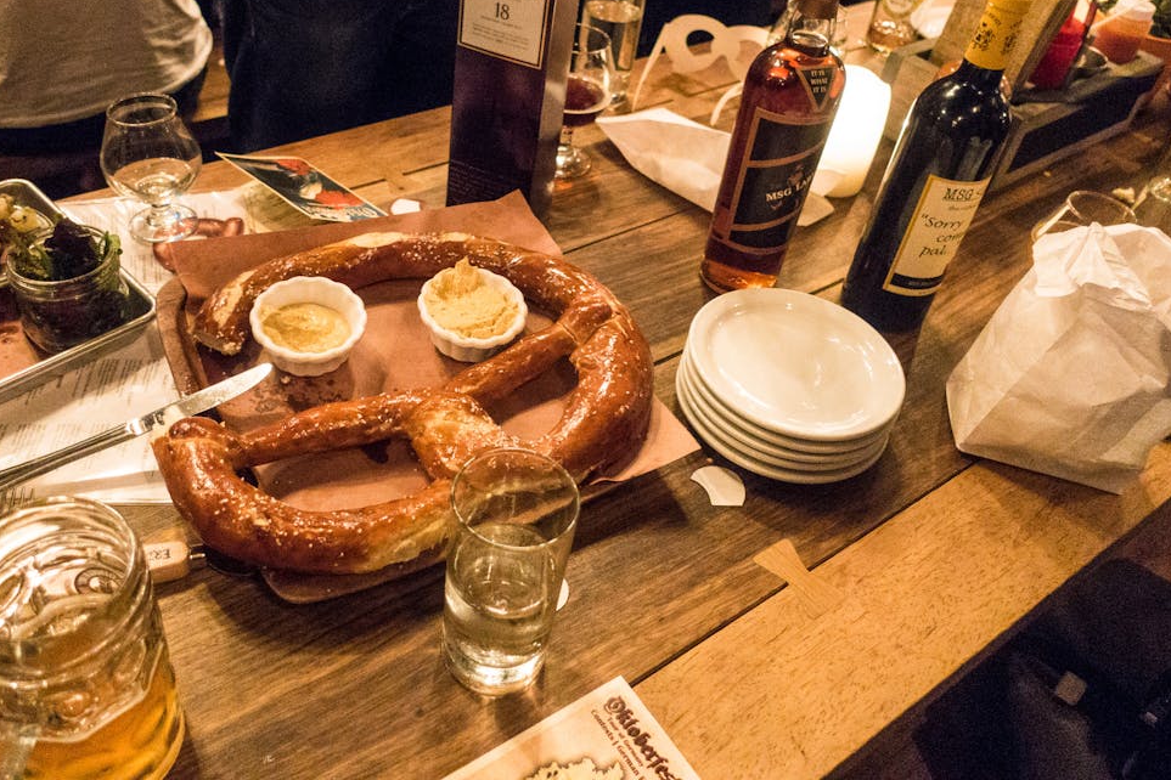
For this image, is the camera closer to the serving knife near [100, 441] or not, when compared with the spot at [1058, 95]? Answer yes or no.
yes
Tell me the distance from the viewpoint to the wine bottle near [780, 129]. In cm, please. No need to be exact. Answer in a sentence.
It's roughly 71cm from the lens.
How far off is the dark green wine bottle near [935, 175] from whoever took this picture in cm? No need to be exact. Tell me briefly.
Around 69cm.
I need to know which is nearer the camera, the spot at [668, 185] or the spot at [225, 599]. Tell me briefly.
The spot at [225, 599].
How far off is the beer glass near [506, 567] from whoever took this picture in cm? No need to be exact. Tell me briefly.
Close to 55cm.
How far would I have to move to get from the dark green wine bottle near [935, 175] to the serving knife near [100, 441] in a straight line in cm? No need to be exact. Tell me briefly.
About 57cm.
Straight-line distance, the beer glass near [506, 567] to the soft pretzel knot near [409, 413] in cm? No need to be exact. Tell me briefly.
Somewhere around 12cm.
